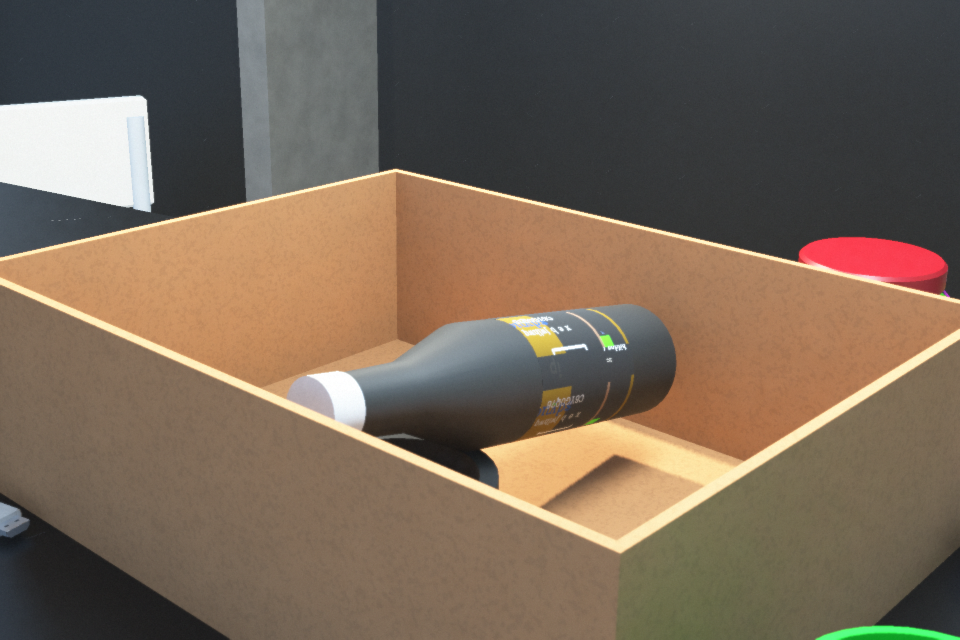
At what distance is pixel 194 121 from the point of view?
12.630 feet

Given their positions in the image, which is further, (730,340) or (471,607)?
(730,340)

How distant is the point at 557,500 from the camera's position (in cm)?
65.2

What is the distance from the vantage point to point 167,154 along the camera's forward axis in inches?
154.03

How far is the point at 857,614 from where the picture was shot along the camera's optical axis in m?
0.535

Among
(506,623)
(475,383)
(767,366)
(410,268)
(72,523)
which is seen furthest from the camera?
(410,268)

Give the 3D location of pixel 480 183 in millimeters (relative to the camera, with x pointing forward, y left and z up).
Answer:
(3658, -1, 394)

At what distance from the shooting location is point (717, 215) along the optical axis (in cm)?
349.5

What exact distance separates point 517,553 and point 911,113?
312.7 cm

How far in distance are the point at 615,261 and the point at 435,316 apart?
0.158m

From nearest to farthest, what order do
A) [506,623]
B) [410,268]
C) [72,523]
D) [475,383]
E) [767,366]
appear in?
[506,623] → [475,383] → [72,523] → [767,366] → [410,268]

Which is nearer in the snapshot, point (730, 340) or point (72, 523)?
point (72, 523)

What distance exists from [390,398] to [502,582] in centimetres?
13.7

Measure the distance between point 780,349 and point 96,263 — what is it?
36.5cm

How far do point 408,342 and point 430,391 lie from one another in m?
0.315

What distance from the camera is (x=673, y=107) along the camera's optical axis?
11.263 ft

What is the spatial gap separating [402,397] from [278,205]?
0.262 m

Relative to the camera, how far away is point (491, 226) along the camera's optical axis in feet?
2.568

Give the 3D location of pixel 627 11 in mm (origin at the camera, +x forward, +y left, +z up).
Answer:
(3384, -394, 823)

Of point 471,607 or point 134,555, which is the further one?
point 134,555

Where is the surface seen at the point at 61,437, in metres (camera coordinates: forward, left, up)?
(0.596, 0.197, -0.055)

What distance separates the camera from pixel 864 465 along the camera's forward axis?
501mm

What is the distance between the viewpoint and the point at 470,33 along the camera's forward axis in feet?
11.558
